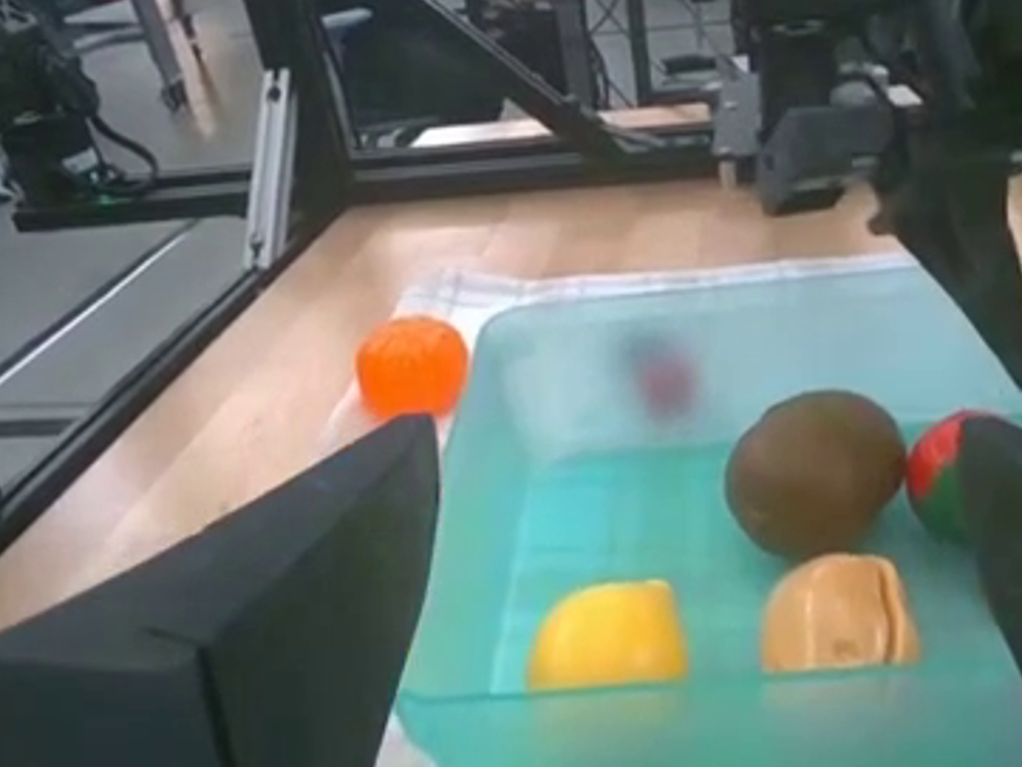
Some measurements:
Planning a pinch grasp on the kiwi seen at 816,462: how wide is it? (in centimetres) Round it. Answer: approximately 6 centimetres
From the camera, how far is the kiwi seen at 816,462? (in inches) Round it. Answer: approximately 12 inches
